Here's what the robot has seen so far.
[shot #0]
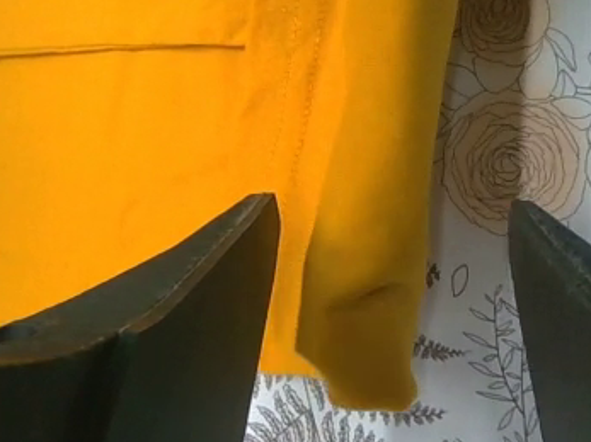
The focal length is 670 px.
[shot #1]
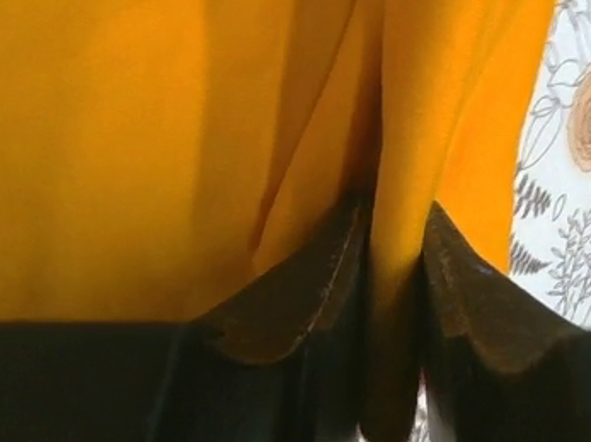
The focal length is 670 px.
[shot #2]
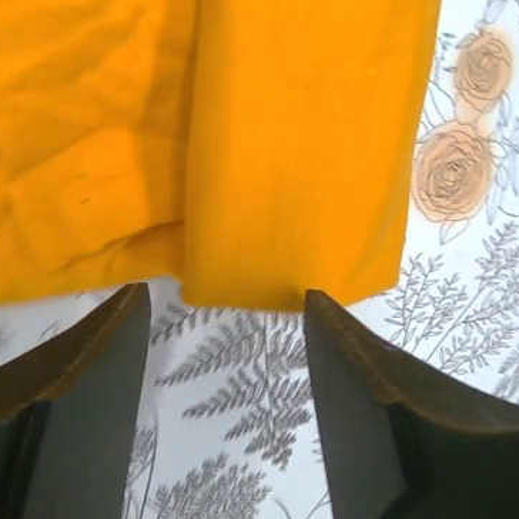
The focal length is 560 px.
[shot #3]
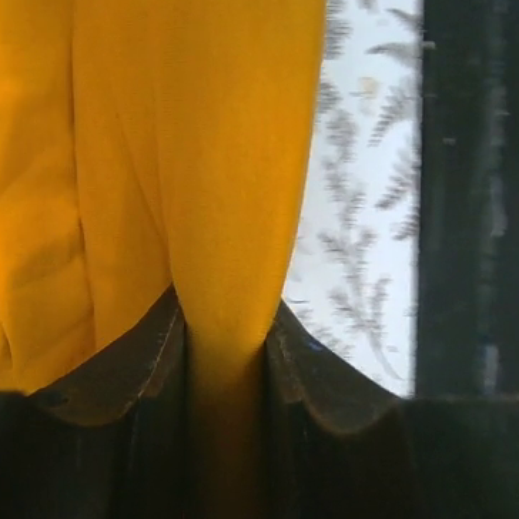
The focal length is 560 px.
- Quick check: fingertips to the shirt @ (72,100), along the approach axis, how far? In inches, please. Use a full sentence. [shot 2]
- The approach-axis offset between the TCP and the shirt @ (72,100) is 1.9 inches.
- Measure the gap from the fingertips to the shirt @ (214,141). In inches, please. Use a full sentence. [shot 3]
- The gap between the jaw tips and the shirt @ (214,141) is about 2.0 inches.
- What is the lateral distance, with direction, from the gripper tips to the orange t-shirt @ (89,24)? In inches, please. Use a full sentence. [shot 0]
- Compared with the fingertips, the orange t-shirt @ (89,24) sits off to the side by 4.3 inches to the left.
